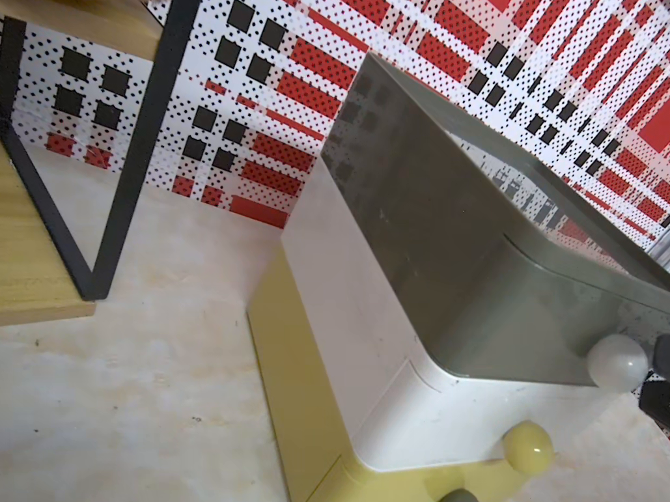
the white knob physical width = 3 centimeters
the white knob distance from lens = 22 centimeters
